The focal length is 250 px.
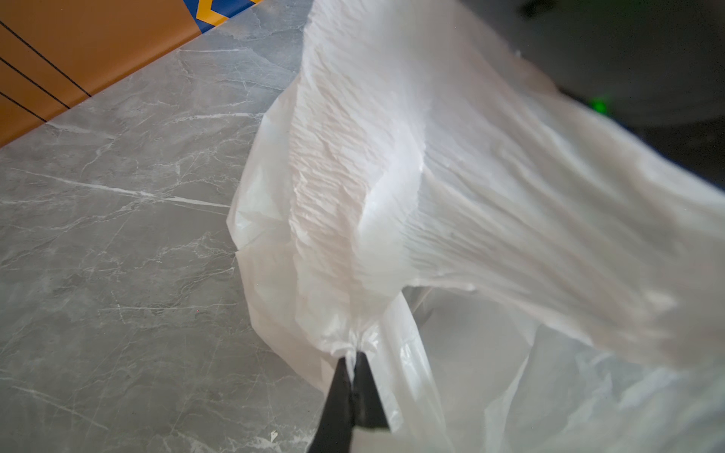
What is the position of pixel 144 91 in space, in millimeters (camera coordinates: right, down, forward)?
(-315, -185, 382)

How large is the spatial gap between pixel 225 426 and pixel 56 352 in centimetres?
20.2

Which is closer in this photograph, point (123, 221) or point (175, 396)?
point (175, 396)

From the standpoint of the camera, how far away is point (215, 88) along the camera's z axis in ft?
1.230

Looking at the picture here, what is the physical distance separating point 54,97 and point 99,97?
2.94 inches

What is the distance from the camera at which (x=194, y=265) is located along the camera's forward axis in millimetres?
285

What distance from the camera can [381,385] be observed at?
0.359 feet

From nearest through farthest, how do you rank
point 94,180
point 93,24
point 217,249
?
point 217,249
point 94,180
point 93,24

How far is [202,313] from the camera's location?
266 millimetres

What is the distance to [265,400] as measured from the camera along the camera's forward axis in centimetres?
23.5

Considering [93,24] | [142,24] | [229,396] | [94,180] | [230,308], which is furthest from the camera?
[142,24]

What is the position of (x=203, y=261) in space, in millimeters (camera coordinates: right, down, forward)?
(-170, 41, 286)

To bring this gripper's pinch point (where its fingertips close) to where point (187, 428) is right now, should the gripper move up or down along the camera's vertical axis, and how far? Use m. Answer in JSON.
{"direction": "down", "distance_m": 0.126}

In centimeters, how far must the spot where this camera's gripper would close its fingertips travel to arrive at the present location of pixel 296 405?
18.1

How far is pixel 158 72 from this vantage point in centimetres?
39.3

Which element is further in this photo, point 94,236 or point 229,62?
point 229,62

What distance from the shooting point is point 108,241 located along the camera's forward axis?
0.992ft

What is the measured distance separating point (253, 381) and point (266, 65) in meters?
0.394

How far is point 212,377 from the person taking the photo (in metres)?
0.245

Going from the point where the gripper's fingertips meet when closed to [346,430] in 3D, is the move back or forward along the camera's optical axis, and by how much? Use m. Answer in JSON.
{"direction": "back", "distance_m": 0.030}

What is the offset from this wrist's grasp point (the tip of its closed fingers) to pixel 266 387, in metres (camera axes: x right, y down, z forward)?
(-0.083, 0.095, 0.143)

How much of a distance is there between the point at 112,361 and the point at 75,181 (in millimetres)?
235

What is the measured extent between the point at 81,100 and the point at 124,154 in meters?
0.174

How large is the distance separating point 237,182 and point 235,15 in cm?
34.1

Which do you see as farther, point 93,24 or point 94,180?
point 93,24

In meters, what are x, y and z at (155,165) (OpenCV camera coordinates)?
(-0.263, -0.071, 0.336)

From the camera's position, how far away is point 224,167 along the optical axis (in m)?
0.327
